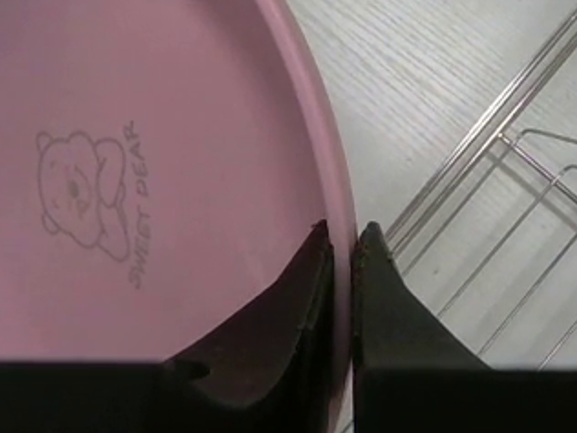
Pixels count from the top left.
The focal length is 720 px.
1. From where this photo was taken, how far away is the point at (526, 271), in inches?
15.9 in
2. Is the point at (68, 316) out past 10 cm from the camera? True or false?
true
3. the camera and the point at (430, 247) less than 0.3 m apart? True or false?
false
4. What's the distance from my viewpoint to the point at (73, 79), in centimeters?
19.4 cm
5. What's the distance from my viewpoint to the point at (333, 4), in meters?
0.418 m
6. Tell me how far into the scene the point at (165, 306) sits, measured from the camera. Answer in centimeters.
19.2 cm
